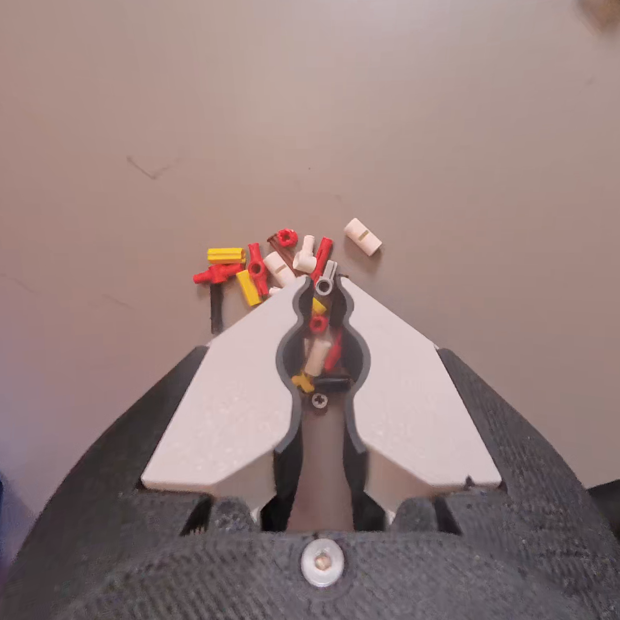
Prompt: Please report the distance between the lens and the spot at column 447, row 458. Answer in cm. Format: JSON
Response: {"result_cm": 6.7}

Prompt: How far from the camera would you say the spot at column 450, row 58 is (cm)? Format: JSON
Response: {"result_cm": 14.5}

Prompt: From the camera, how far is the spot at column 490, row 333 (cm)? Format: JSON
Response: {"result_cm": 15.4}

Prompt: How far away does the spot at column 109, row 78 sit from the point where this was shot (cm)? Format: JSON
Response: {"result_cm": 17.5}

